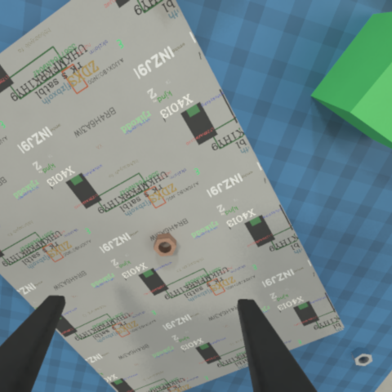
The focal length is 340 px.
Where along the depth axis is the nut @ [166, 249], counting from the camera? No need to be exact. Tell me briefly.
Depth: 0.16 m.

Is the cube positioned to the left or right of the gripper in this frame? Tell me briefly.
Right!

From the gripper's perspective, how far above or below its aim is the cube? No need to be exact. Tell me briefly.
A correction of 0.08 m up.

What's the distance from my viewpoint to the cube? No need to be exact. Tell me briefly.
0.11 m from the camera.

